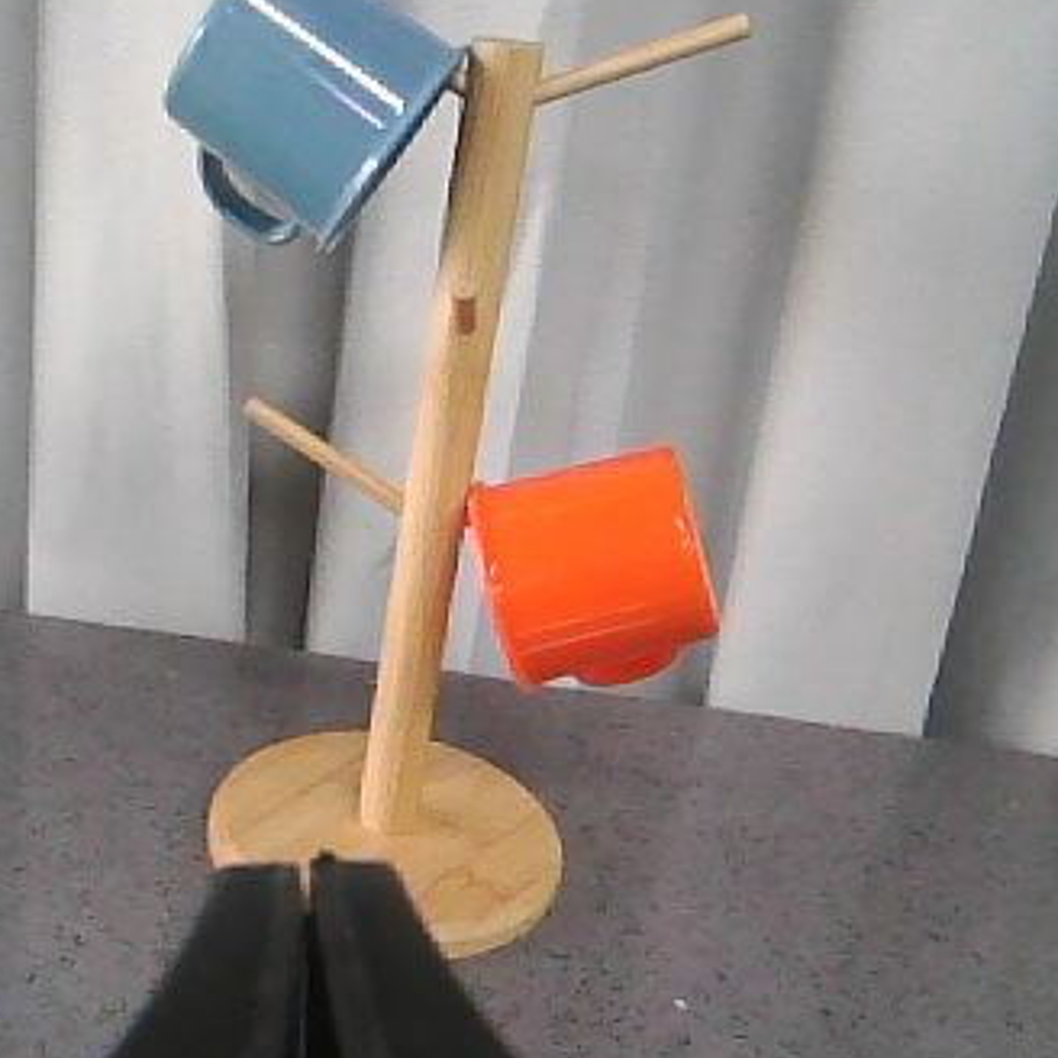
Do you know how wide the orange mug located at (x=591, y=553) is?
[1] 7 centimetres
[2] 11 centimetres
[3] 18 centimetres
1
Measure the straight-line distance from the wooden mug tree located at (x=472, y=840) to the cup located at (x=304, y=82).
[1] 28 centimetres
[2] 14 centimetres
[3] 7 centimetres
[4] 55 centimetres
1
